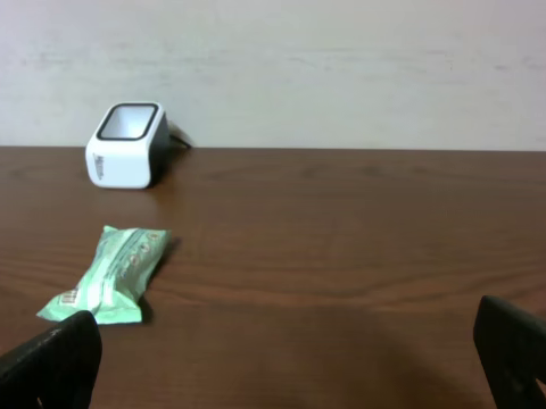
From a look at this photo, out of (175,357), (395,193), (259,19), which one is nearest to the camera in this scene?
(175,357)

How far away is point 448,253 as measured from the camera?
0.359 meters

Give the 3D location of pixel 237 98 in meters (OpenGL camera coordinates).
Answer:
(-0.054, 0.161, -0.560)

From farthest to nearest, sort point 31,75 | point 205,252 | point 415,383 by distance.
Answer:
point 31,75 > point 205,252 > point 415,383

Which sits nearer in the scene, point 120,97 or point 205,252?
point 205,252

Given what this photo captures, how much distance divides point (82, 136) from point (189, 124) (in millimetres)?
188

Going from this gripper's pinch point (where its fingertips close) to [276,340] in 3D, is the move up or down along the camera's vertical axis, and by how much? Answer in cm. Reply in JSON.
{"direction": "down", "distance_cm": 6.8}

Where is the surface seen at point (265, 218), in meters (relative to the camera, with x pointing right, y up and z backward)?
(-0.008, -0.016, -0.425)

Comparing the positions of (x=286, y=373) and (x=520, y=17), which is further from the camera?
(x=520, y=17)

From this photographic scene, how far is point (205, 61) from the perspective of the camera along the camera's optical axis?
53.8cm

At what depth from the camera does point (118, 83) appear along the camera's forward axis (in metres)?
0.565

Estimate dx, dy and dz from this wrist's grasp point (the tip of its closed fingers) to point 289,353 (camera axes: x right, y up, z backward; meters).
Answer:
(0.011, -0.075, -0.174)

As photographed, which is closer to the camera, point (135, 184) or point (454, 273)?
point (454, 273)

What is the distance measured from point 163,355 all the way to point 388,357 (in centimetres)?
16.4

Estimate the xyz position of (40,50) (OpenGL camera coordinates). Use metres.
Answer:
(-0.350, 0.232, -0.553)

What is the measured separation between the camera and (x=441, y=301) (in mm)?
306

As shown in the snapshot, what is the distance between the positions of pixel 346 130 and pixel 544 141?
0.989 ft

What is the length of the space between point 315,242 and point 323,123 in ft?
0.819

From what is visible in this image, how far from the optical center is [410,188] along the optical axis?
1.560 feet

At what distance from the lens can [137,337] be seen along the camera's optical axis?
0.287 m

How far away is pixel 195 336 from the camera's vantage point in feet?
0.937

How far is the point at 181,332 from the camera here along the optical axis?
28.9cm

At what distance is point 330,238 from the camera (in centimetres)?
38.8

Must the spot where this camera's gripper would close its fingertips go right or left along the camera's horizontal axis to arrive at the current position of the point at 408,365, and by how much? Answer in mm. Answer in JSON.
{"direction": "right", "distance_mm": 94}

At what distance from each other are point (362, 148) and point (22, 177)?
1.679ft

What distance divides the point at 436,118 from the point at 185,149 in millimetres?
394

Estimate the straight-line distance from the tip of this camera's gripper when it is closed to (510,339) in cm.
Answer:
5.4
